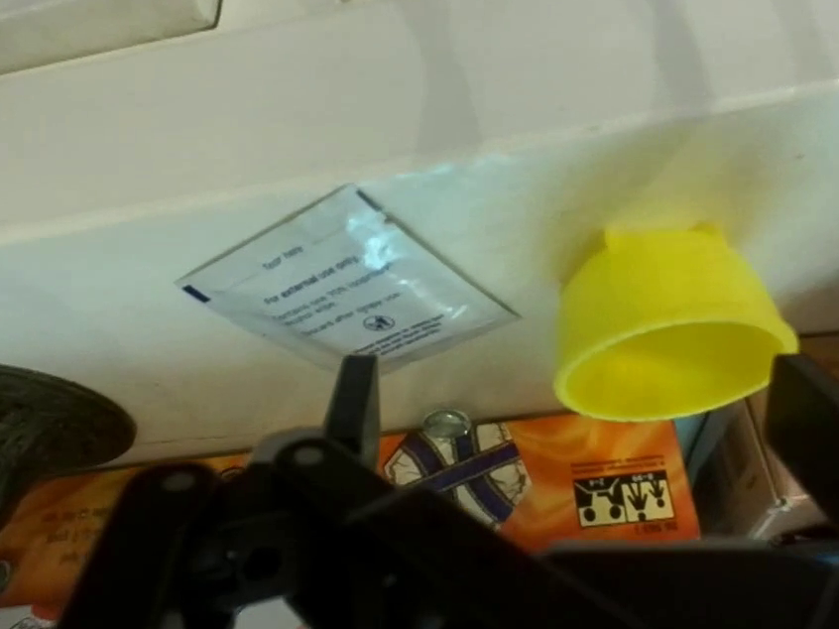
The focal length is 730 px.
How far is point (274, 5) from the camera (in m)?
0.255
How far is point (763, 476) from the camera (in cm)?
23.6
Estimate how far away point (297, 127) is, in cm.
17.7
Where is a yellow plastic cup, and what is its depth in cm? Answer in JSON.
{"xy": [659, 378], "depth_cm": 20.4}
